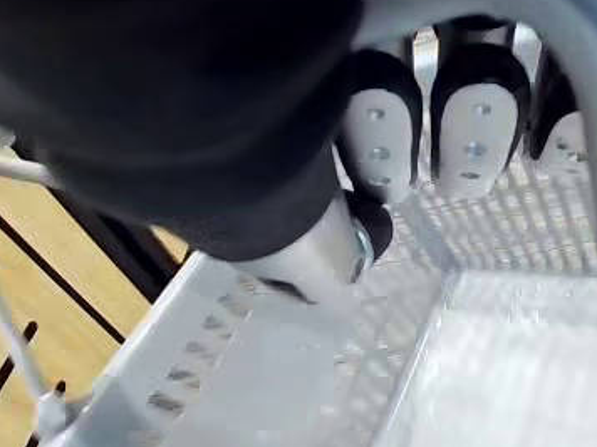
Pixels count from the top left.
From the camera's viewpoint, is pixel (237, 215) closer in than pixel (185, 337)?
yes
how far pixel (304, 144) from pixel (237, 215)
Report lengths in mm.
15 millimetres
how much deeper in the frame is pixel (411, 446) than pixel (379, 213)
Report lengths in mm.
232 millimetres
What's the distance to pixel (170, 193) from the camera position? Report lengths in mm.
73 millimetres
